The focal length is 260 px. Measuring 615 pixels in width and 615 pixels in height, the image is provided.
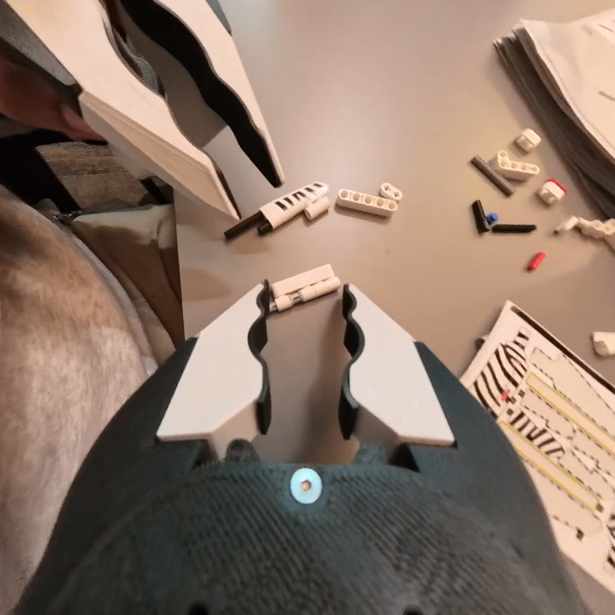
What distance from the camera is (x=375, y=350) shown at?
8.8 cm

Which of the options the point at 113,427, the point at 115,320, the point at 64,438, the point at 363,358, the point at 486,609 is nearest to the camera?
the point at 486,609

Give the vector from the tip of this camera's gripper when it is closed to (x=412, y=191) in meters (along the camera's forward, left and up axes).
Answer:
(0.029, -0.074, 0.067)

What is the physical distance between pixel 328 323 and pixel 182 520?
0.394ft

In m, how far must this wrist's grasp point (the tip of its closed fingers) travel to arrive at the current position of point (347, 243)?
0.04

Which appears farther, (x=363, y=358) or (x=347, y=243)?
(x=347, y=243)

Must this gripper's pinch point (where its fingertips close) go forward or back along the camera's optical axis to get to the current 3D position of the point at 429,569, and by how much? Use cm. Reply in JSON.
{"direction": "back", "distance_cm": 11.2}

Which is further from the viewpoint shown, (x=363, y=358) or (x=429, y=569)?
(x=363, y=358)

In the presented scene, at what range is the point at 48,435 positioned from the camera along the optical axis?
12.4 centimetres

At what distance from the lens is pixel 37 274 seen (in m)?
0.15

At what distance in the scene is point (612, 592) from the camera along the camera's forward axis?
0.14 meters

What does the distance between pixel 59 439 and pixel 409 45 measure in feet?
1.15

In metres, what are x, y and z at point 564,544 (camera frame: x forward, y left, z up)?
(0.146, -0.145, -0.134)

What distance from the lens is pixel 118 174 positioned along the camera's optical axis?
0.89 meters

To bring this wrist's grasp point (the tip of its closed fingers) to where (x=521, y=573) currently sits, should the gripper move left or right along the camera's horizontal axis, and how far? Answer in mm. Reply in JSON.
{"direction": "right", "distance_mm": 33}

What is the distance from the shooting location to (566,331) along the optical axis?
173 millimetres

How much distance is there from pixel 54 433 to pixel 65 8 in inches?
6.72

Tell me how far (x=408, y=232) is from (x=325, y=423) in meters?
0.13

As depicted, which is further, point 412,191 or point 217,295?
point 412,191

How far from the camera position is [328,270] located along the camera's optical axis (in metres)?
0.16

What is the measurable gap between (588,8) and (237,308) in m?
0.42

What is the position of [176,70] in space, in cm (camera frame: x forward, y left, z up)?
(12.4, 6.3, 11.4)

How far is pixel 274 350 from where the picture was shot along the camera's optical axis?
15.0cm

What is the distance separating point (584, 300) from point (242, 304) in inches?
9.09

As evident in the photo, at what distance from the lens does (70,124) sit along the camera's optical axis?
120mm

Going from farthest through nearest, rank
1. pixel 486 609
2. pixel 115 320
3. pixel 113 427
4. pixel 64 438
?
pixel 115 320, pixel 64 438, pixel 113 427, pixel 486 609

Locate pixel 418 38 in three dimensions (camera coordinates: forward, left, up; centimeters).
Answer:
(20.9, -9.0, 21.8)
